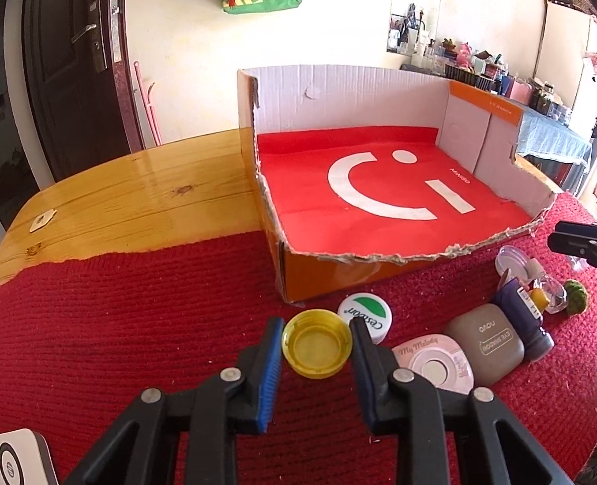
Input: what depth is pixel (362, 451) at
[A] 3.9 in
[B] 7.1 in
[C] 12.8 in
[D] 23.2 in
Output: [A] 3.9 in
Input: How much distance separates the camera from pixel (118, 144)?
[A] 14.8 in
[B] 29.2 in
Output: [B] 29.2 in
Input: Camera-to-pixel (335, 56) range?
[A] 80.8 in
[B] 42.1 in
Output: [B] 42.1 in
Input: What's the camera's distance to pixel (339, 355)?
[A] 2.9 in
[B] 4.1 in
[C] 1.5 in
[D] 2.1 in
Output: [B] 4.1 in
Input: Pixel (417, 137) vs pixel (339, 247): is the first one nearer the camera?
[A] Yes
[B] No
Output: [B] No
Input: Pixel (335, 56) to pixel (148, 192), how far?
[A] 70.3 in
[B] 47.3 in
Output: [B] 47.3 in
